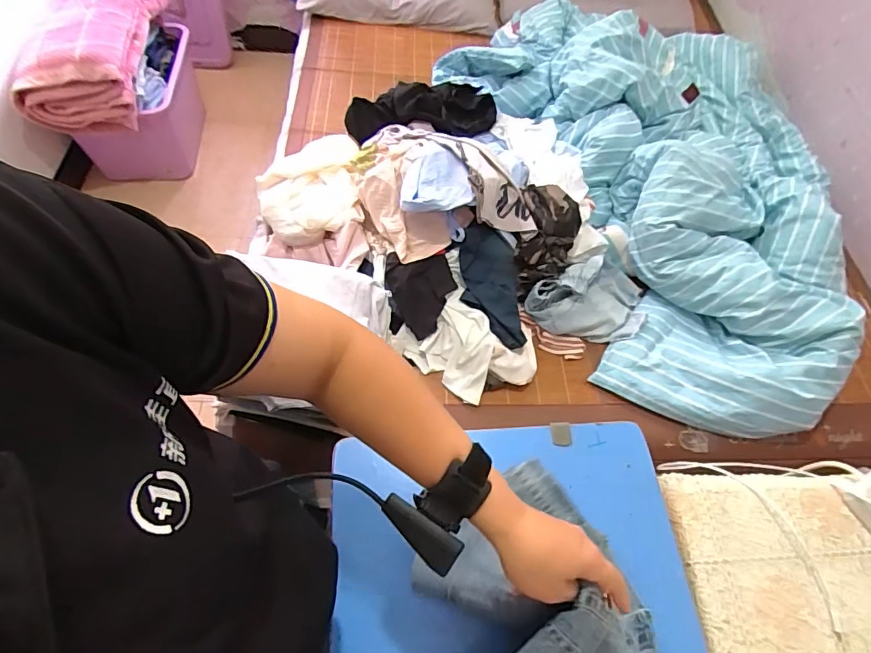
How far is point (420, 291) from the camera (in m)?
1.00
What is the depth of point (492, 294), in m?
1.00
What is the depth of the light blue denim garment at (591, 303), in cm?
107.7
